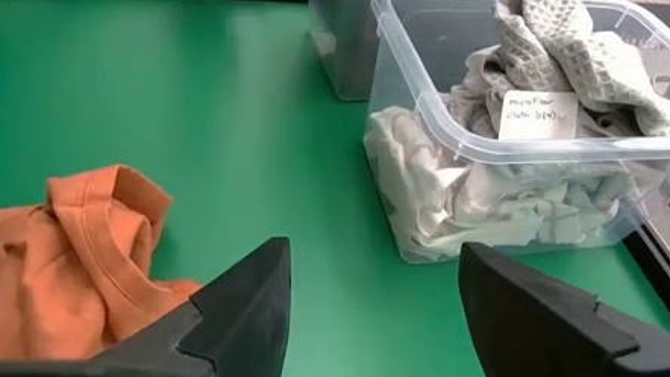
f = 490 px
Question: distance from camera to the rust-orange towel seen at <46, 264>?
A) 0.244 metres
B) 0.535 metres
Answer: A

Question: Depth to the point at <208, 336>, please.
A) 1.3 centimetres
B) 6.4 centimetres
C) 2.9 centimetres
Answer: B

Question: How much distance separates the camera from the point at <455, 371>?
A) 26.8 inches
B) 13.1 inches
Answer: B

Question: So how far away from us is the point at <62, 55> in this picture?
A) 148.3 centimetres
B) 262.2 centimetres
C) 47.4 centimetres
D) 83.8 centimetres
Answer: C

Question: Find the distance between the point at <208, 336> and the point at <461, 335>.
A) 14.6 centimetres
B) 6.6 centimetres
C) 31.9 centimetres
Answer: C

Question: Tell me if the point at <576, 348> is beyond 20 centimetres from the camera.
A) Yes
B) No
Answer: B

